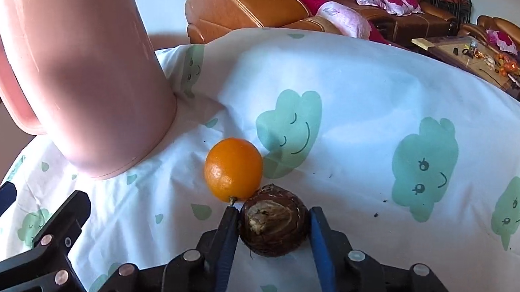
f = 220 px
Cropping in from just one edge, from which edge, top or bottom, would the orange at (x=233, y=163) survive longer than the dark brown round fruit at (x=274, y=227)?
bottom
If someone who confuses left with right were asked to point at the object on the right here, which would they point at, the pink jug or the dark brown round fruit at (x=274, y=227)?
the pink jug
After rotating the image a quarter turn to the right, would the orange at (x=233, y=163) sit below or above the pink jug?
below
